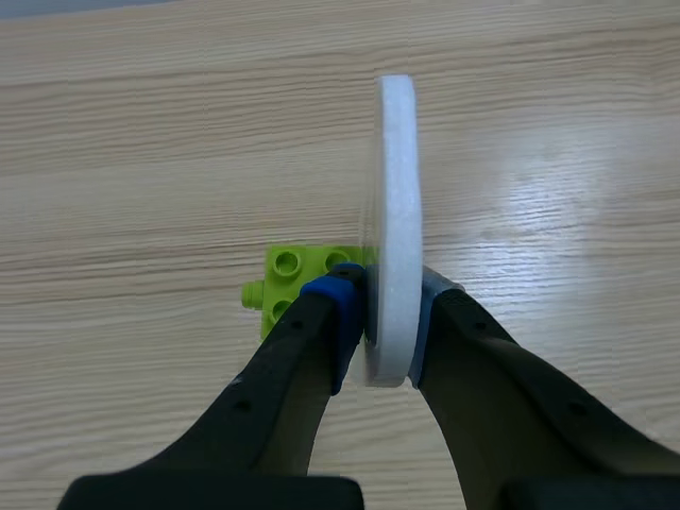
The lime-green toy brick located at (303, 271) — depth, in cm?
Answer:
16
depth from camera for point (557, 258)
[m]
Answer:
0.22
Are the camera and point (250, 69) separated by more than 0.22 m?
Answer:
Yes
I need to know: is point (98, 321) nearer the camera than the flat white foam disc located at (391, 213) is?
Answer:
No
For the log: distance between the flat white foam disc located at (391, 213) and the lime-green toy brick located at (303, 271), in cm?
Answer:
8
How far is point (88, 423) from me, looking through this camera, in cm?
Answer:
21
